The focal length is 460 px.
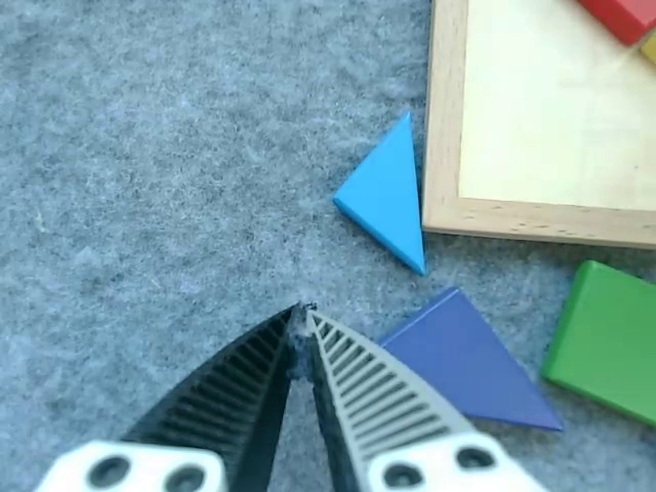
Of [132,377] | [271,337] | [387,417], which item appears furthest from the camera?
[132,377]

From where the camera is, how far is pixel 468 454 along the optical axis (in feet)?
0.247

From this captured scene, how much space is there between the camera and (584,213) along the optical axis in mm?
125

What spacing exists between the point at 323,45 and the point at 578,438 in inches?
5.27

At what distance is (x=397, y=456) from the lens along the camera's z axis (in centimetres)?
7.3

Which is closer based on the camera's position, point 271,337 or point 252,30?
point 271,337

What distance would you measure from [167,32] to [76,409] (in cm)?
11.8

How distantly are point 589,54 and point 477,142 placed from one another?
42 millimetres

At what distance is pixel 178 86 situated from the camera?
14.4 centimetres

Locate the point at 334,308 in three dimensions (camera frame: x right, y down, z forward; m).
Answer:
(0.002, 0.018, 0.134)

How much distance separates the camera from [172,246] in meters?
0.139

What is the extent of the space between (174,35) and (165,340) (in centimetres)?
9.5

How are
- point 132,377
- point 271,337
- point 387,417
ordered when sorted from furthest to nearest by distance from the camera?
point 132,377 > point 271,337 > point 387,417

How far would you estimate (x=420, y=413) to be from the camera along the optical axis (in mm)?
85

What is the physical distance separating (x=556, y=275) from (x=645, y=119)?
5.1 cm

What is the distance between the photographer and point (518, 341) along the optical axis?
129mm

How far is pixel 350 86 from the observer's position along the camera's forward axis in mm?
141

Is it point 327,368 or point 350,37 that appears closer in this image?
point 327,368

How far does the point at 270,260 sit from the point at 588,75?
4.23 inches

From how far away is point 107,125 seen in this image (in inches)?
5.70

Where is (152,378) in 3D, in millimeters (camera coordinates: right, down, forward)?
(-51, 39, 135)

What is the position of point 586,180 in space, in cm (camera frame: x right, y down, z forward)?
(7.3, -1.8, 13.1)

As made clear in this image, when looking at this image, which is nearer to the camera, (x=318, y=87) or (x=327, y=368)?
(x=327, y=368)
